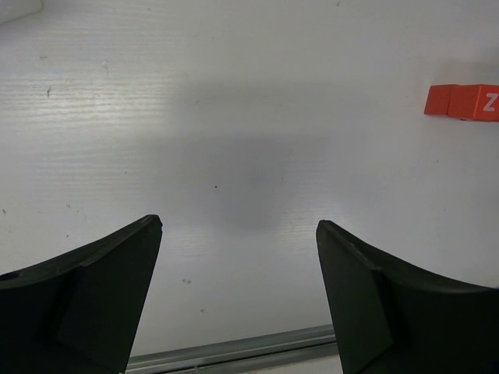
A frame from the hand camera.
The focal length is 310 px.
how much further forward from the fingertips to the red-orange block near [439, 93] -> 18.9 cm along the approach axis.
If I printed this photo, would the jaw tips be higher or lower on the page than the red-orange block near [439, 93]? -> In the photo, the jaw tips appear lower than the red-orange block near [439, 93].
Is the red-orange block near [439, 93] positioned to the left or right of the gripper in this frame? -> The answer is right.
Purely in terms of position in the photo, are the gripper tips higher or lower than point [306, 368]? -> In the photo, the gripper tips appear higher than point [306, 368].
